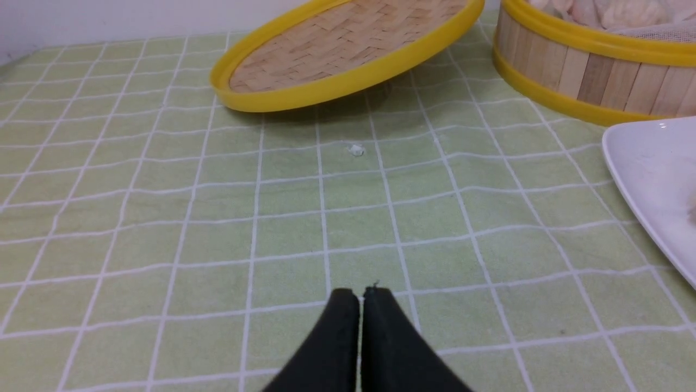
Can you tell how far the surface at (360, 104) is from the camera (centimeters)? 44.8
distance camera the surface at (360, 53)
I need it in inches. 18.8
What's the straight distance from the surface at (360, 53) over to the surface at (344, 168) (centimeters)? 15.4
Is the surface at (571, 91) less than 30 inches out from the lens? yes
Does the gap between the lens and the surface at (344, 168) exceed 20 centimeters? yes
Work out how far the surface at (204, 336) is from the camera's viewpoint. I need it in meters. 0.275
